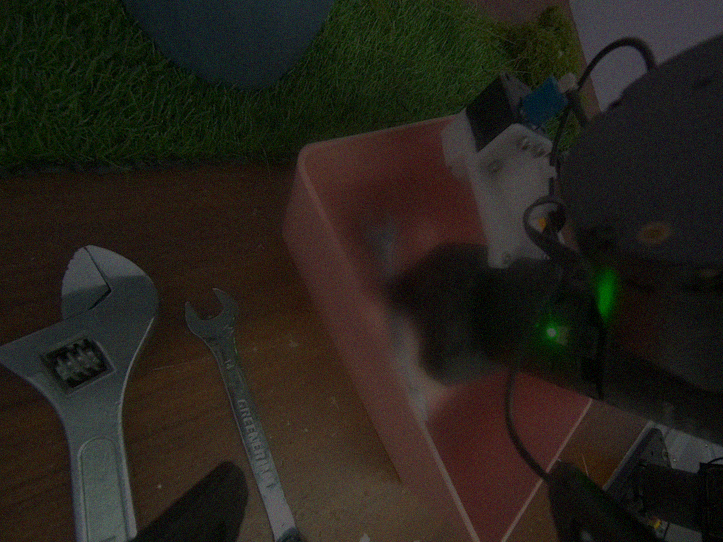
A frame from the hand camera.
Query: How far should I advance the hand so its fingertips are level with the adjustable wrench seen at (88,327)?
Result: approx. 0.071 m
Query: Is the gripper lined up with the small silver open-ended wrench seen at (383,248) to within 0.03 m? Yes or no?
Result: yes
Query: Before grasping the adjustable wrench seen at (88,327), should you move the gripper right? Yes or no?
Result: no
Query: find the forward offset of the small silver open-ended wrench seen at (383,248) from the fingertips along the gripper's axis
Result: approx. 0.189 m
